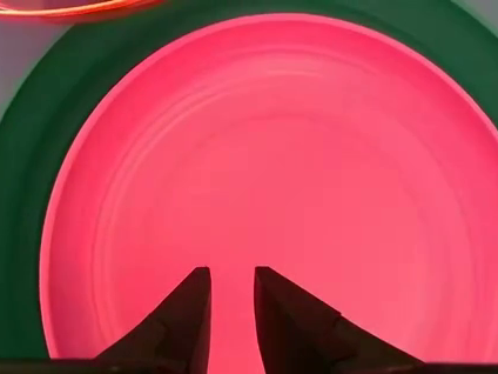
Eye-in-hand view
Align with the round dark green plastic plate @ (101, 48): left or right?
left
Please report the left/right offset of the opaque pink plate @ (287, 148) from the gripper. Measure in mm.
right 27 millimeters
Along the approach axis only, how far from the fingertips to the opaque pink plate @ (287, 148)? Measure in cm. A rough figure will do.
roughly 6 centimeters
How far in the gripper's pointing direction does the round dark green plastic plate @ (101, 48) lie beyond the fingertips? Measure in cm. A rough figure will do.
roughly 5 centimeters
